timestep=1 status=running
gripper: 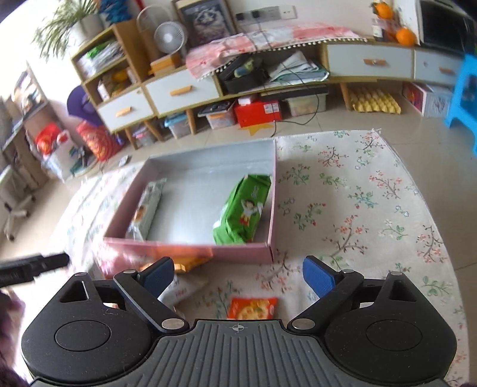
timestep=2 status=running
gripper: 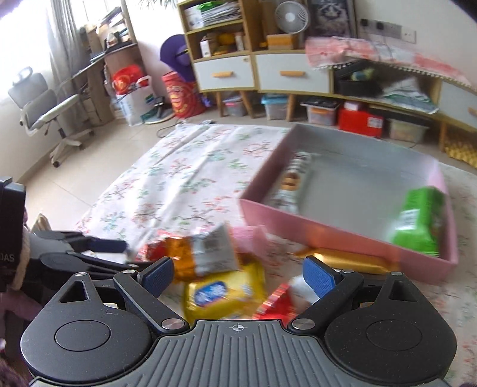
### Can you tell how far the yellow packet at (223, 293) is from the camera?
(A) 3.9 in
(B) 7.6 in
B

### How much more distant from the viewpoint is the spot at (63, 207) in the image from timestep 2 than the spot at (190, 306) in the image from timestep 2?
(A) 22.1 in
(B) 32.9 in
B

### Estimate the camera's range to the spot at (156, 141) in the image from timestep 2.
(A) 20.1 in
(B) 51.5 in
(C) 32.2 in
B

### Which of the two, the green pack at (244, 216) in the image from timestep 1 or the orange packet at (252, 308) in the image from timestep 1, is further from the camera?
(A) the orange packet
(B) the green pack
B

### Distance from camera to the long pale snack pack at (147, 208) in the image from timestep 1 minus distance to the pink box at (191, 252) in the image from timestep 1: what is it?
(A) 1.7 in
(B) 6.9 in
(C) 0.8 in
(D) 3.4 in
D

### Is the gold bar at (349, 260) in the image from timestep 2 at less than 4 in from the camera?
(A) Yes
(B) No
B

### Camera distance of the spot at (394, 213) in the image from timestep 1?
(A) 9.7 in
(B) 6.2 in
A

